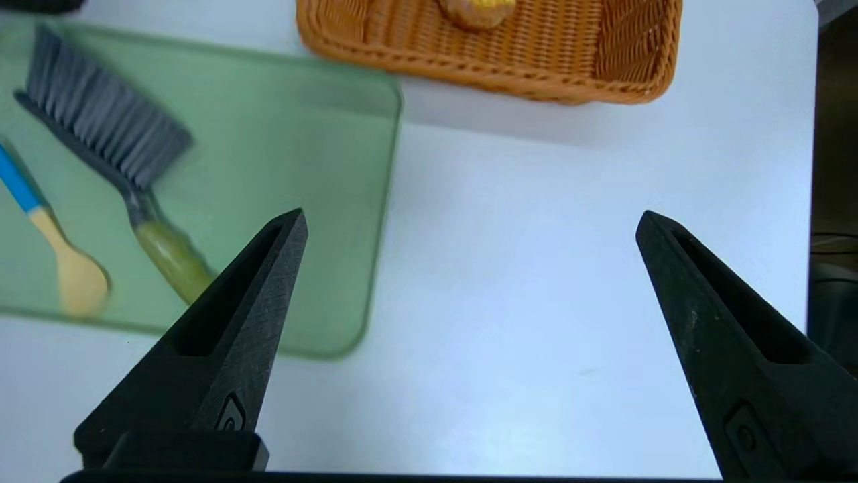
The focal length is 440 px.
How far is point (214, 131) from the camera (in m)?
0.40
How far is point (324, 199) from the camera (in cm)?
39.5
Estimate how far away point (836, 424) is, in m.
0.06
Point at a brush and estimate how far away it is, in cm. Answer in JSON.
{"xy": [102, 119], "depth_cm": 35.4}
